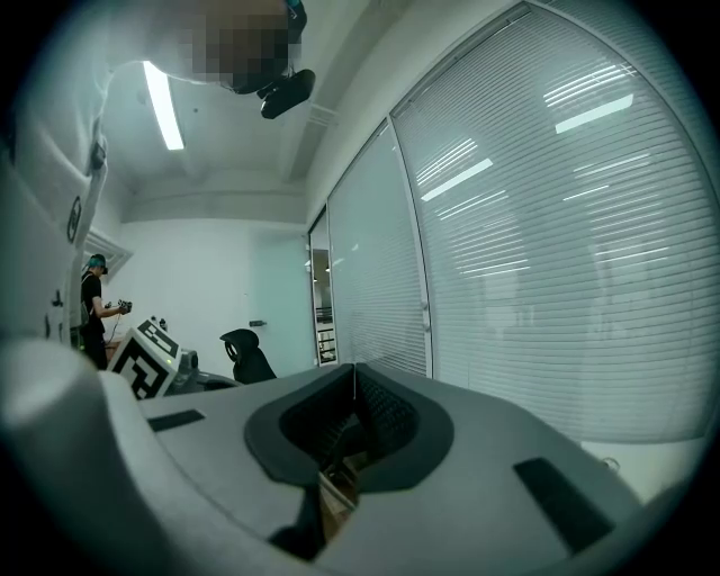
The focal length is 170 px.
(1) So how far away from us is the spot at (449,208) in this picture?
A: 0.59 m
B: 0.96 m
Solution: A
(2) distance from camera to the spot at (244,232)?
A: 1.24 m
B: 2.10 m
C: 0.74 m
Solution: B
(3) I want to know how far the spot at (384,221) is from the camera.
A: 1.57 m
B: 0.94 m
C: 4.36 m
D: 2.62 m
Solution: B
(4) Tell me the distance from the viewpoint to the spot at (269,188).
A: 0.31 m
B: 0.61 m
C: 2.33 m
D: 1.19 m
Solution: C
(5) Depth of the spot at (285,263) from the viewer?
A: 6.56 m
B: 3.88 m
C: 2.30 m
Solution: C
